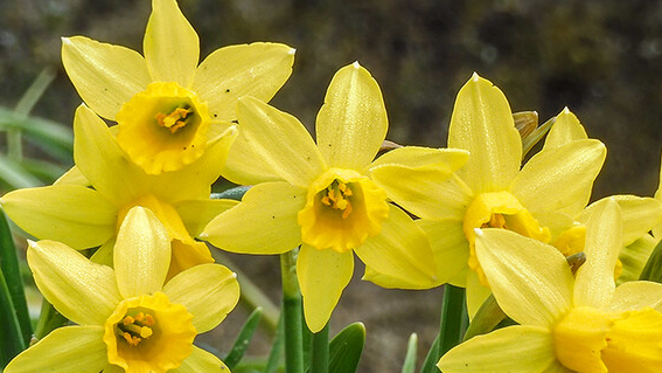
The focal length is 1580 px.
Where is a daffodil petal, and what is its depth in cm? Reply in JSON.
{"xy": [486, 136], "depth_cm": 34.8}
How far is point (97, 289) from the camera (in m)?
0.34
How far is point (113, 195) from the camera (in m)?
0.35
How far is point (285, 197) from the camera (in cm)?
34.0
